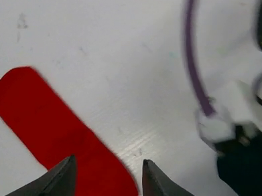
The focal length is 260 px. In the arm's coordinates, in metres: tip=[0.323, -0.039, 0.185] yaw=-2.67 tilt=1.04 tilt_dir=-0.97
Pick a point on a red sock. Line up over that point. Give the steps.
Red sock: pixel (57, 138)
Where the gripper would land: (145, 168)
Error right in the image ~ -0.112 m
Error up in the image ~ 0.037 m
Image right, in the arm's axes = (cos(yaw), sin(yaw)) = (cos(-2.67), sin(-2.67)) = (-0.891, -0.454)
Image up, in the arm's axes = (-sin(yaw), cos(yaw)) = (0.454, -0.891)
Move = error right * image right + error up * image up = -0.112 * (-0.891, -0.454) + 0.037 * (0.454, -0.891) = (0.117, 0.018) m
New position = tip + move = (0.323, -0.039) + (0.117, 0.018) = (0.440, -0.021) m
Length of the move = sqrt(0.117**2 + 0.018**2) = 0.118 m
Lined up before the move (within 0.02 m)? 0.118 >= 0.02, so no
